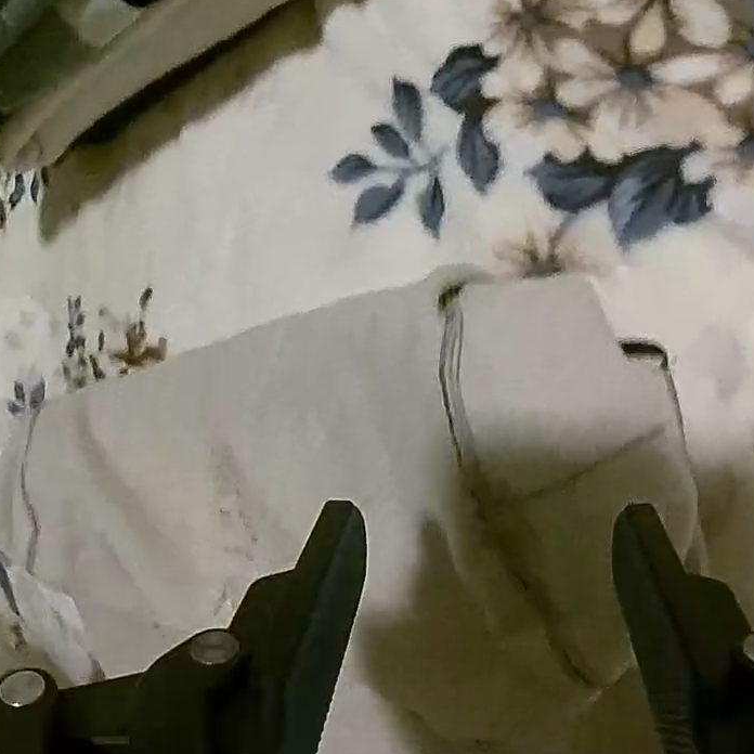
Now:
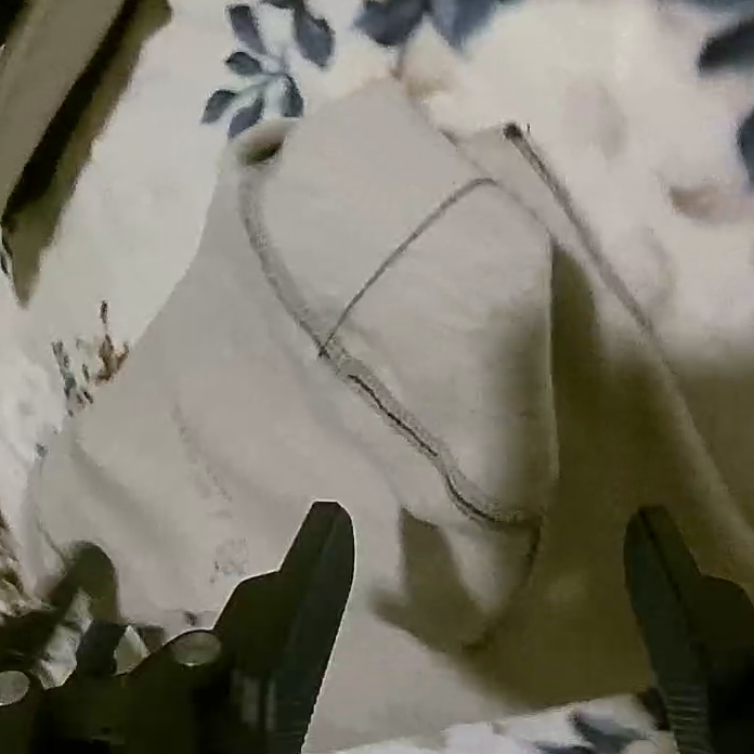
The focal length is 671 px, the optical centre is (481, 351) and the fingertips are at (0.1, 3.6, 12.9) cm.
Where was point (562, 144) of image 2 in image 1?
[685, 368]
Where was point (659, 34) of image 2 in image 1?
out of view
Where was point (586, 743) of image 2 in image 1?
out of view
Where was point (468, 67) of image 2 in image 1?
[627, 268]
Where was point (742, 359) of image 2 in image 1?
out of view
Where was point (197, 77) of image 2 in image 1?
[334, 127]
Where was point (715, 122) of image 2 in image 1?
out of view
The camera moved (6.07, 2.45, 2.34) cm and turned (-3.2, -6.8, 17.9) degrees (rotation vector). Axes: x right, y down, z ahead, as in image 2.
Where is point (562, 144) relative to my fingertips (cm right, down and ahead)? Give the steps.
Same point in image 1: (685, 368)
Lens distortion: small
Corrected for the turn = (685, 368) rotated by (3.2, 6.8, -17.9) degrees = (764, 252)
Disparity in x = 764 − 562 = 202 px
Pixels from centre = 764 − 481 = 283 px
Depth = (focal length × move right − pixels from centre × move ahead) ÷ disparity = (671 × 6.07 − 283 × 2.34) ÷ 202 = (4072.97 − 662.22) ÷ 202 = 3410.75 ÷ 202 = 16.9 cm
Right of the camera ≈ 2.1 cm
Down from the camera ≈ -5.4 cm
From the fingertips = (right, down, depth) − fingertips = (2.1, -5.4, 16.9) − (0.1, 3.6, 12.9) = (2.0, -9.0, 4.0) cm
Would closing now pinch that exact spot? no
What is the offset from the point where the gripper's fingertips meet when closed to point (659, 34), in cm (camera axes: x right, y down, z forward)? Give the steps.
Same point in image 1: out of view, so can't triangulate
Depth ≈ 14.5 cm
Right of the camera ≈ 4.3 cm
Down from the camera ≈ -7.7 cm
From the fingertips = (right, down, depth) − fingertips = (4.3, -7.7, 14.5) − (0.1, 3.6, 12.9) = (4.2, -11.3, 1.6) cm
Would closing now pinch that exact spot? no
